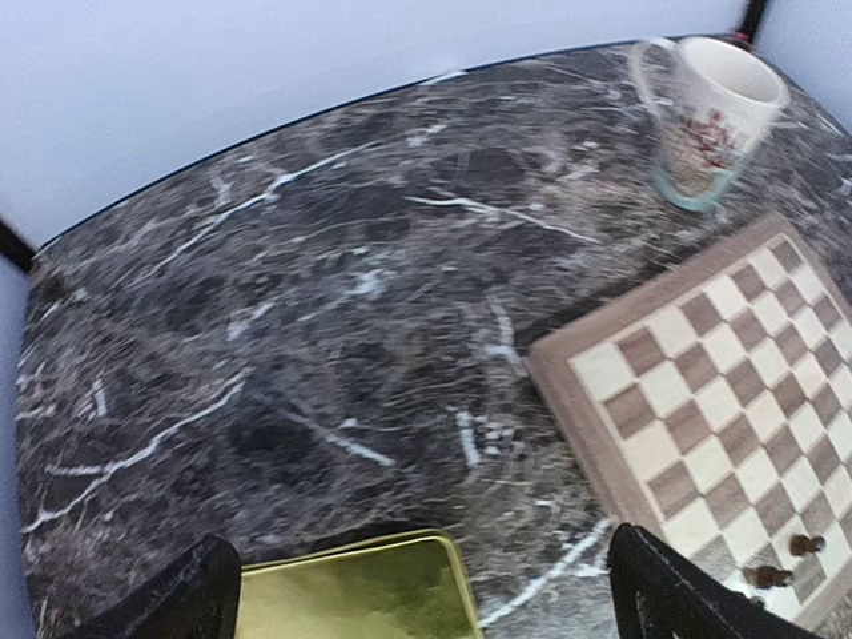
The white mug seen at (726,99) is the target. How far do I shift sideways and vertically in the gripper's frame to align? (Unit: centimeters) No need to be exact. 22 cm to the right, 13 cm up.
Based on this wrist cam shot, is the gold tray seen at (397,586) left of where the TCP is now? Yes.
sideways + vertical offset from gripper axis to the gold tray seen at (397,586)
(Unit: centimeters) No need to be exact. 1 cm to the left, 17 cm down.
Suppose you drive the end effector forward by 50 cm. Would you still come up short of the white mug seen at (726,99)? No.
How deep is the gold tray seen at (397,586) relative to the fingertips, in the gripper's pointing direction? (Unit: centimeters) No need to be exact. 10 cm.
